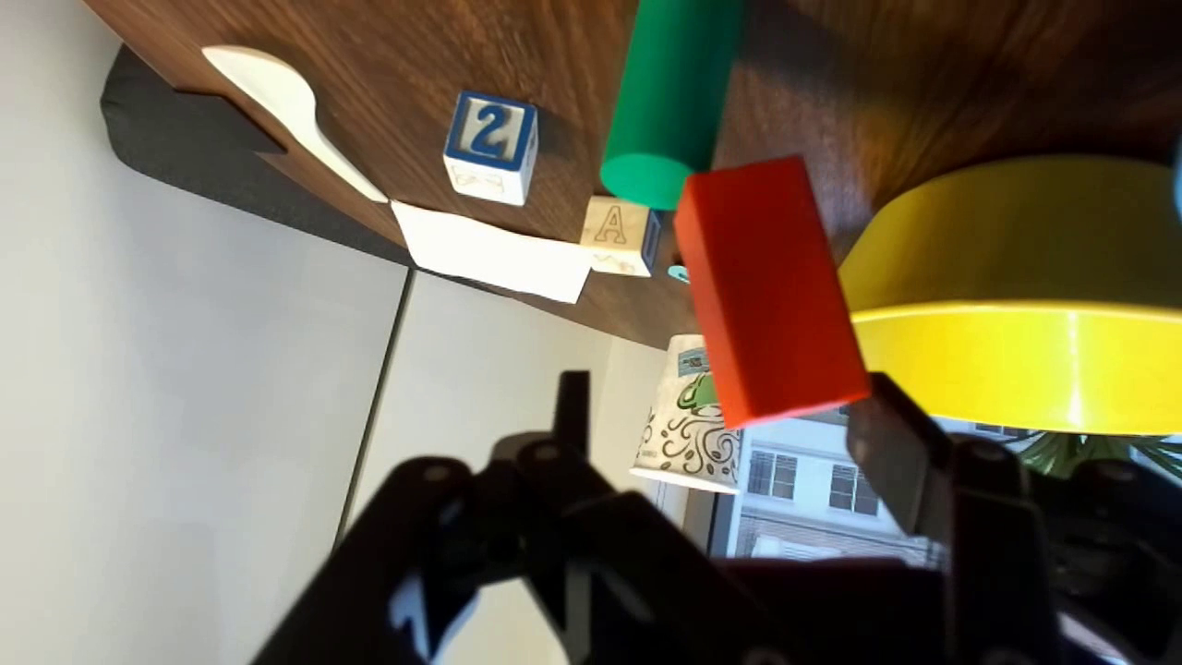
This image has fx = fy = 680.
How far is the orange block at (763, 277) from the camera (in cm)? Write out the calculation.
Real size ≈ 6.0 cm
Endpoints: (736, 168), (799, 414)
Size in pixels = √((799 − 736)² + (414 − 168)²) = 254 px
Depth = focal length × real size / size in pixels = 680 × 6.0 / 254 = 16.1 cm
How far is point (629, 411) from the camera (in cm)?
184.5
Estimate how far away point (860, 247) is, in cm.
26.6
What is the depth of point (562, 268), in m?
0.44
